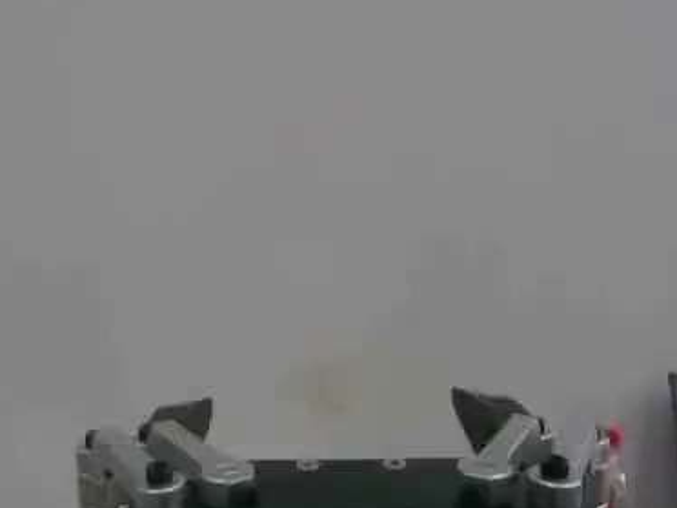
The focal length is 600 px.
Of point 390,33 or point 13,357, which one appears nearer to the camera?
point 13,357

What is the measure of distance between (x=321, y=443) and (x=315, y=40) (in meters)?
0.493

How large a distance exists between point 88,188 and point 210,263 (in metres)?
0.170

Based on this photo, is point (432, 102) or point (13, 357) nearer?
point (13, 357)

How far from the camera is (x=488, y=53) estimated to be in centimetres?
78.2

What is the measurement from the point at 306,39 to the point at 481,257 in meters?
0.350

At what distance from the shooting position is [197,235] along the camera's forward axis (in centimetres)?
70.5

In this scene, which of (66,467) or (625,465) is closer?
(66,467)

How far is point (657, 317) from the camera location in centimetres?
78.7

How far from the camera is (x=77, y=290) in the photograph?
685mm

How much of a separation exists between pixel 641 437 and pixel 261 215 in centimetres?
55.7

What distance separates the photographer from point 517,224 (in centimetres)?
76.7

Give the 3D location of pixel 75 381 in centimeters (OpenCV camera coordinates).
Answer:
(-31.0, 14.9, 67.8)

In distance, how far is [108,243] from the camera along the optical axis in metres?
0.691

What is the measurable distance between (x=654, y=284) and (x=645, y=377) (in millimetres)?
121

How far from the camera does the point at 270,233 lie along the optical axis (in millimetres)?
717

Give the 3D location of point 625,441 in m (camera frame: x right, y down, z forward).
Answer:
(0.362, 0.237, 0.762)

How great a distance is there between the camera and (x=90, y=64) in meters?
0.705

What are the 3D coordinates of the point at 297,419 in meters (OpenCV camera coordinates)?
(-0.050, 0.197, 0.702)

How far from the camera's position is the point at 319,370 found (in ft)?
2.332

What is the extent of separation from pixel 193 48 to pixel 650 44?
0.607 m
